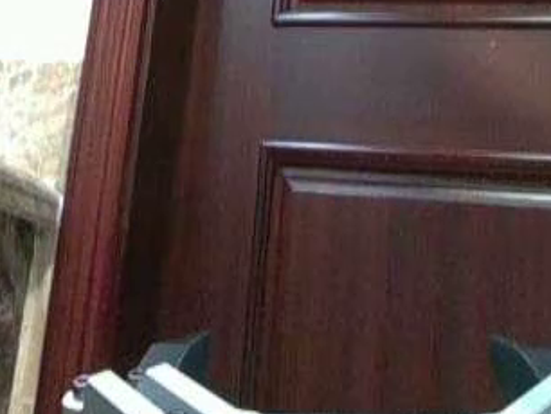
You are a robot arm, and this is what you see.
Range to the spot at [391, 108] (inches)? approx. 28.0 inches
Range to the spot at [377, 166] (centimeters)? approx. 70.7 centimeters
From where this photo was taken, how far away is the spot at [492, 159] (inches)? approx. 26.3 inches
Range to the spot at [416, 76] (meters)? approx. 0.708 meters
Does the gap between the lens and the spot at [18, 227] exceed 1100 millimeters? no
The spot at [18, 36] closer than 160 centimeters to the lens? yes
